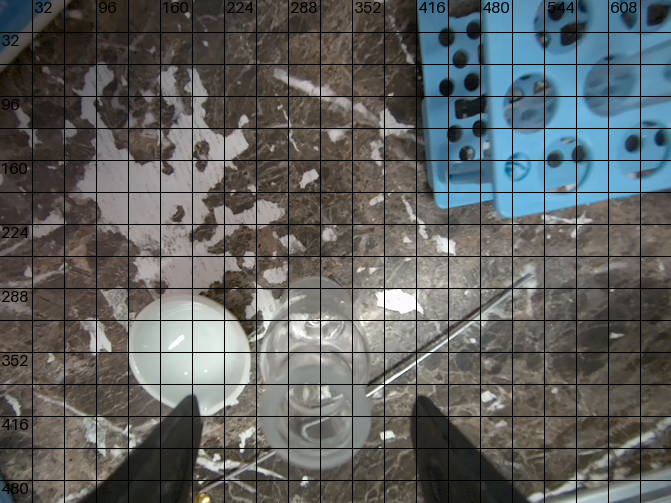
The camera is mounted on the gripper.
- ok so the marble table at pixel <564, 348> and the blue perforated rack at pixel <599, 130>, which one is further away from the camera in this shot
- The marble table
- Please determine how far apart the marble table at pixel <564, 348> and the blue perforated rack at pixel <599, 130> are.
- Approx. 12.8 cm
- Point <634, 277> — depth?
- Approx. 17.2 cm
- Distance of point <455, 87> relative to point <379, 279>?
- Approx. 9.4 cm
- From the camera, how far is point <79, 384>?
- Approx. 16.4 cm
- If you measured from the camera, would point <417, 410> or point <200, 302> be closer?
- Point <417, 410>
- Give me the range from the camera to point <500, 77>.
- Approx. 9.2 cm
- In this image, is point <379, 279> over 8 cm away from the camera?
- Yes
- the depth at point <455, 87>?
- Approx. 13.7 cm
